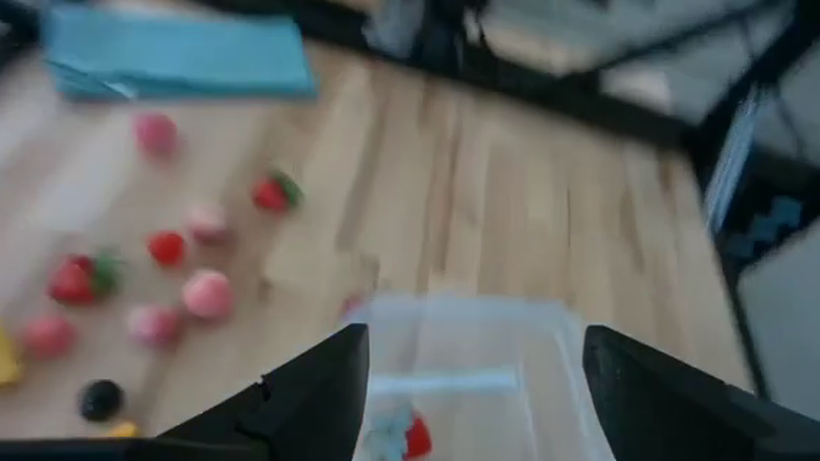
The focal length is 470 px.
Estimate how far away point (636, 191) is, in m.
0.55
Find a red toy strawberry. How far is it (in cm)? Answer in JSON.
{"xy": [85, 277], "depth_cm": 30.4}
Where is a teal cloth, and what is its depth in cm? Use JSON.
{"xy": [121, 55], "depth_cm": 44.0}
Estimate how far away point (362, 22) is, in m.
0.57
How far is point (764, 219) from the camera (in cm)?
67.3
